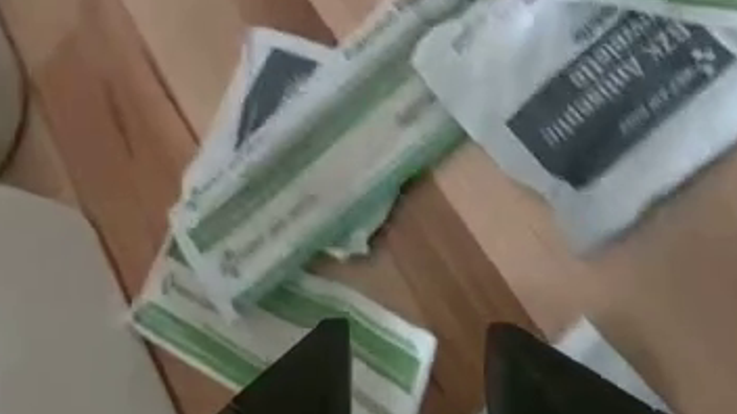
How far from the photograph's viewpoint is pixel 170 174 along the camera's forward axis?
178 mm

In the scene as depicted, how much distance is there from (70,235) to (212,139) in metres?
0.047

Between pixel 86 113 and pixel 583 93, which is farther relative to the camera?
pixel 86 113

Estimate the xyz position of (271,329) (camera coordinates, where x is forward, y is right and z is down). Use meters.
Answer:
(0.151, -0.022, 0.028)

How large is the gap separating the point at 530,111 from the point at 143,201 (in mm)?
105

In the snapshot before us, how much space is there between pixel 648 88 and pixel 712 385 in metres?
0.053

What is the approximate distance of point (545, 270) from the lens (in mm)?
128

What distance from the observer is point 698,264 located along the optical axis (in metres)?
0.116

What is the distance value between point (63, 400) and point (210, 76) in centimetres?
8.5

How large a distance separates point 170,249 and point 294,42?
6.1 centimetres

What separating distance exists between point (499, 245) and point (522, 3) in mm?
48

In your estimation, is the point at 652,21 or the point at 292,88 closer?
the point at 652,21

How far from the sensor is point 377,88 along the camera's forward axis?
0.148 m

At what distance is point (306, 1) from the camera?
16.4cm

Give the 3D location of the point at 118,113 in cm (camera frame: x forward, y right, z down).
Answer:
(18.9, -6.9, -2.6)

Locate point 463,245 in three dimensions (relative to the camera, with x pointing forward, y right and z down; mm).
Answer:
(137, 19, 8)

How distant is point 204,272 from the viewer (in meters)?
0.155

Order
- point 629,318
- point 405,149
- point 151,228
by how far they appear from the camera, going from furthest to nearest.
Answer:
point 151,228
point 405,149
point 629,318

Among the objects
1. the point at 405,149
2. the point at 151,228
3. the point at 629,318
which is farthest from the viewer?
the point at 151,228

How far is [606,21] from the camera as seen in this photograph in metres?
0.127

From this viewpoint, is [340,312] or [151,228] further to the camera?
[151,228]

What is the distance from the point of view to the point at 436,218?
140mm

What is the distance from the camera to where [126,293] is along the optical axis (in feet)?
0.587
